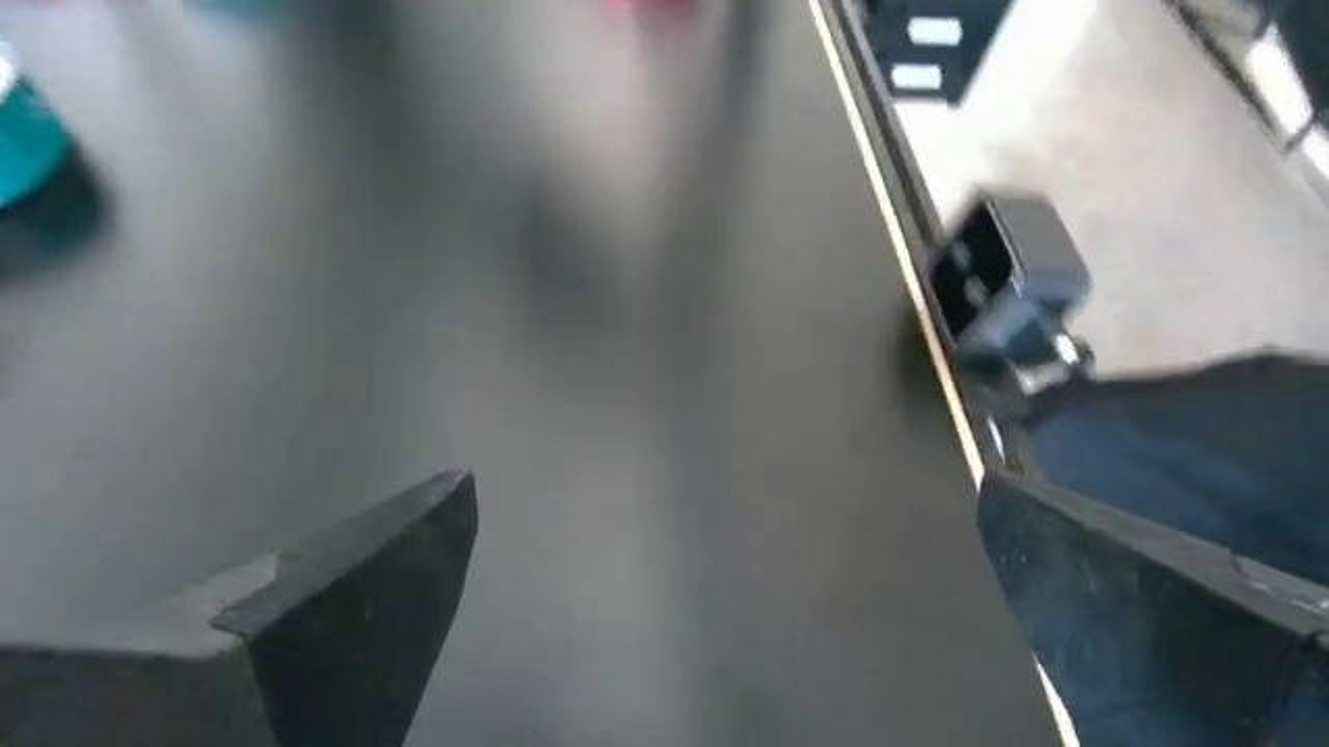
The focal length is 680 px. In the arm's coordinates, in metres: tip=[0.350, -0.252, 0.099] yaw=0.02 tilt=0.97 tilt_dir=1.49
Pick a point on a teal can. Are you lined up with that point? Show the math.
Teal can: at (34, 137)
Spot straight below the gripper: (658, 648)
Gap right in the picture ≈ -0.246 m
Gap up in the picture ≈ 0.178 m
Picture right, in the arm's axes = (cos(yaw), sin(yaw)) = (cos(0.02), sin(0.02)) = (1.000, 0.020)
Picture up, in the arm's axes = (-sin(yaw), cos(yaw)) = (-0.020, 1.000)
Move = gap right × picture right + gap up × picture up = -0.246 × (1.000, 0.020) + 0.178 × (-0.020, 1.000) = (-0.250, 0.173) m
Goal = tip + move = (0.350, -0.252) + (-0.250, 0.173) = (0.100, -0.079) m
Distance to move = √((-0.250)² + 0.173²) = 0.304 m
Lined up (within 0.02 m)? 0.304 ≥ 0.02, so no
